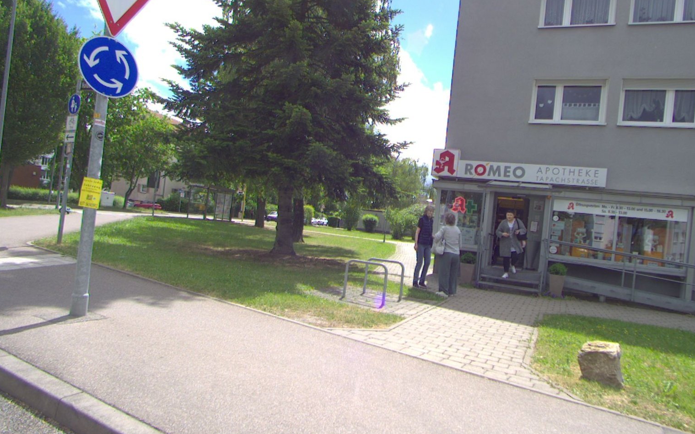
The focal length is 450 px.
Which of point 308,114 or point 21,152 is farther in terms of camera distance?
point 21,152

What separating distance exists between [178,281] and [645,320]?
8689 millimetres

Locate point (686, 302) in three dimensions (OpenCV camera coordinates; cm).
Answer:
(775, 187, 976)

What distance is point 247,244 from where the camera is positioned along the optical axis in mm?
17792

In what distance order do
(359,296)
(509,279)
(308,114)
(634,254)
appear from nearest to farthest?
(359,296) < (308,114) < (509,279) < (634,254)

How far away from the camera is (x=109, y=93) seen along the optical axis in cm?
490

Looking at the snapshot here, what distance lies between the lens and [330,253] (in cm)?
1850

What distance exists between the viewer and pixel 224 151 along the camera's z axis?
11.3 meters

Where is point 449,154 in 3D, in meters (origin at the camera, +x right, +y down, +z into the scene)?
(3.09, -1.81, 13.42)

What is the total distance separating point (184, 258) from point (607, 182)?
10996 millimetres

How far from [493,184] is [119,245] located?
9.15 meters

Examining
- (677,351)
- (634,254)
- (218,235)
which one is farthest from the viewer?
(218,235)

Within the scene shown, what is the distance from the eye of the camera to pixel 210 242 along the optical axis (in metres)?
16.1

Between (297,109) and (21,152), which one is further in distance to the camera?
(21,152)

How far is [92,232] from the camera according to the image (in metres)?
13.2

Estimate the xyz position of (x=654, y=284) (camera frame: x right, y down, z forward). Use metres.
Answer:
(8.28, 1.74, 11.62)

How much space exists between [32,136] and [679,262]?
24.0m

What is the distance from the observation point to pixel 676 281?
9805mm

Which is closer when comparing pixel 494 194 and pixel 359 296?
pixel 359 296

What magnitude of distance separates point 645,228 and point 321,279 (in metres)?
9.71

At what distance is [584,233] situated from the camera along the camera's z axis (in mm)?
12404

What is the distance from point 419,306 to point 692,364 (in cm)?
392

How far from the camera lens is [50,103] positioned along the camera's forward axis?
20.3m
